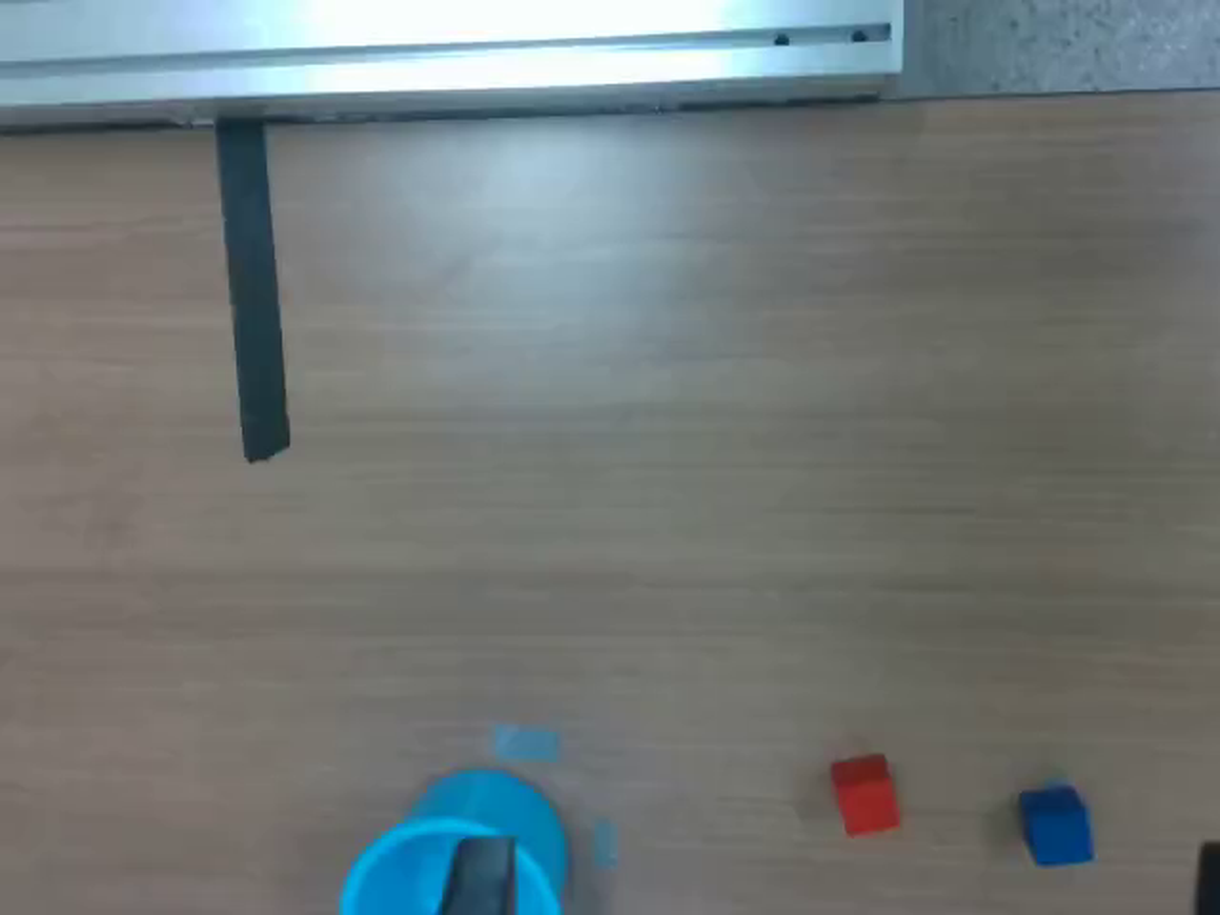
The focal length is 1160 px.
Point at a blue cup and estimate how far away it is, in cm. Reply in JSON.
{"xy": [405, 877], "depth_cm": 57.7}
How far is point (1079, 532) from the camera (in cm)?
53.0
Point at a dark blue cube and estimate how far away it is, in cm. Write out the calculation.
Position in the image: (1055, 822)
Edges: (1051, 787), (1061, 866)
Apparent size = √((1061 - 1051)² + (866 - 787)²) = 80 px
Real size ≈ 3.5 cm
Depth = focal length · real size / apparent size = 1160 · 3.5 / 80 = 50.8 cm
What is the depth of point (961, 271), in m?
0.517
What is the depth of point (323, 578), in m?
0.574
